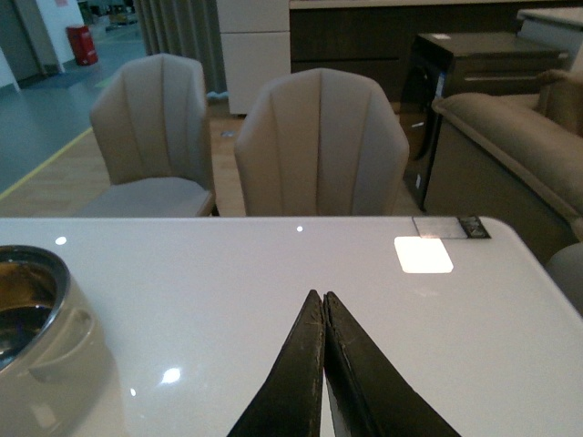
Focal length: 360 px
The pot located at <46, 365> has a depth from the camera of 0.326 m.
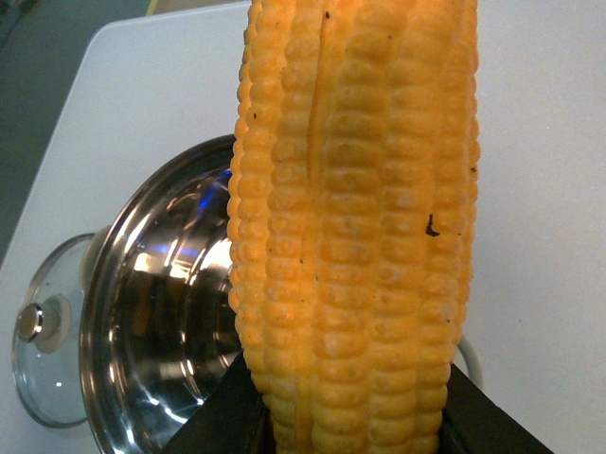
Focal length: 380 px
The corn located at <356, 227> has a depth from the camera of 0.062 m.
